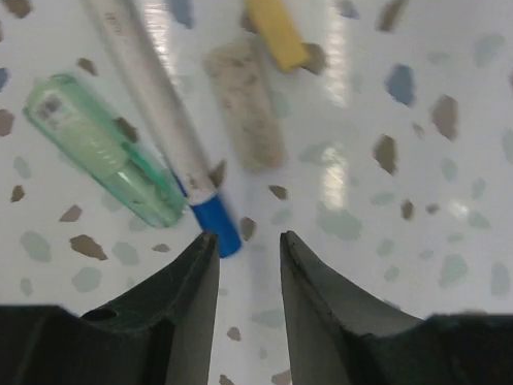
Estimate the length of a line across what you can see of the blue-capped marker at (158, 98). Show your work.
Real span ≈ 1.9 cm
Opposite edges: (138, 109), (174, 90)
Apparent span = sqrt((174 - 138)^2 + (109 - 90)^2) = 41 px
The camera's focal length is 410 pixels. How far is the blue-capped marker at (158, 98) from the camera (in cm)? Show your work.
Distance = focal length * real span / apparent span = 410 * 1.9 / 41 = 19.0 cm
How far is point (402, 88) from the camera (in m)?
0.18
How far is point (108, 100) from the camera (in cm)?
18.6
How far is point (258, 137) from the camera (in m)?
0.18
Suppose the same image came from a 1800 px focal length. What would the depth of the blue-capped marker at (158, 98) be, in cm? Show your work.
Distance = focal length * real span / apparent span = 1800 * 1.9 / 41 = 83.4 cm
